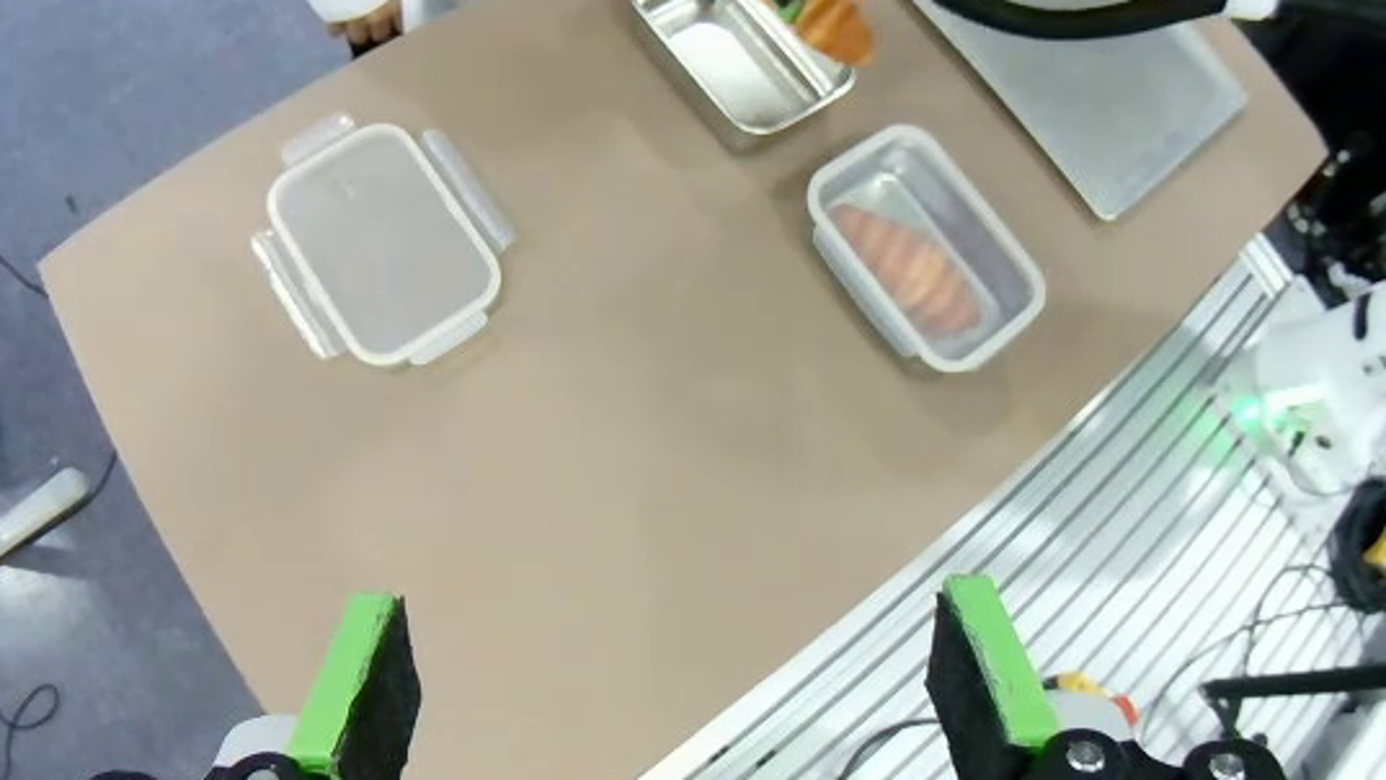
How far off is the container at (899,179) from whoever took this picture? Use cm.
76.7 centimetres.
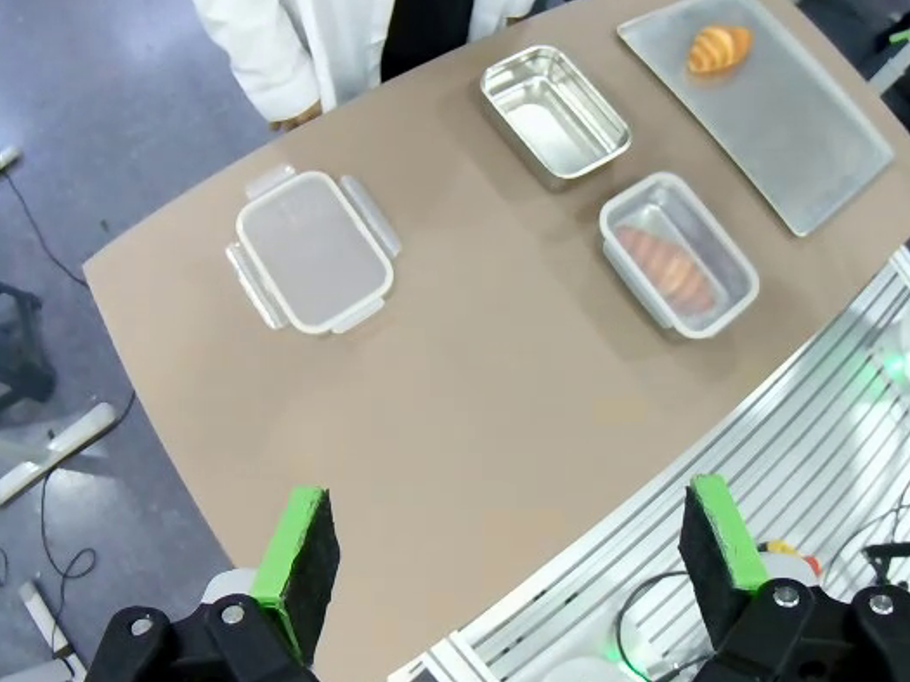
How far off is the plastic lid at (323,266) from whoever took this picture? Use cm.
69.3 centimetres.
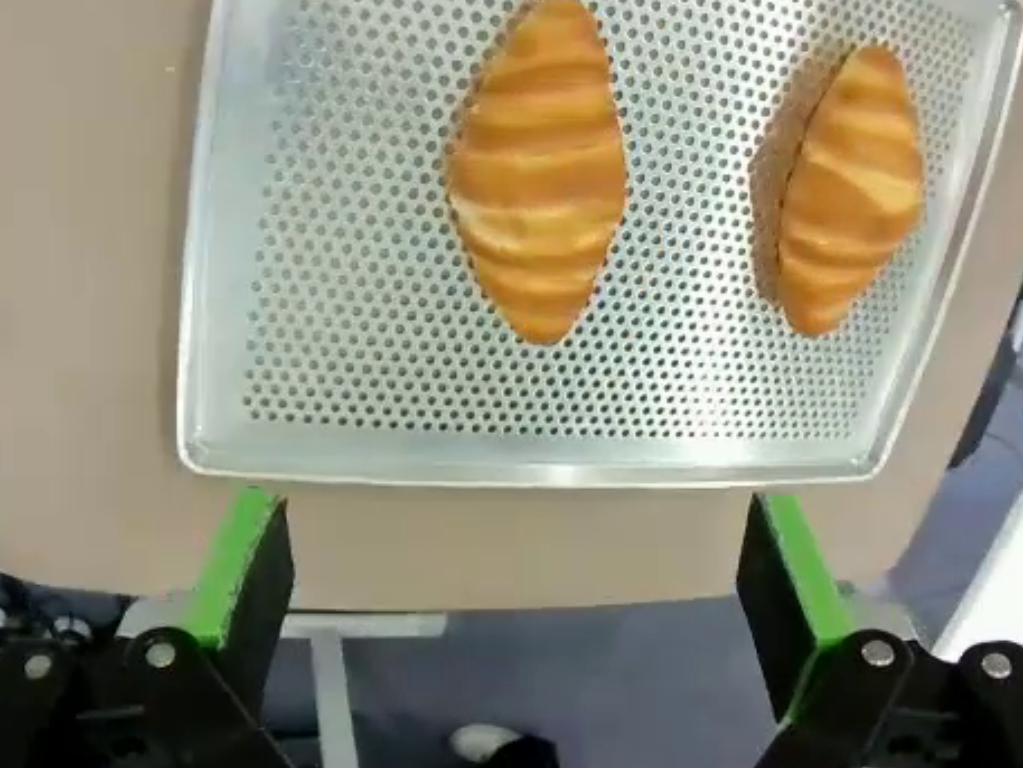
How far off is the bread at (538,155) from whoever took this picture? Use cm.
30.2 centimetres.
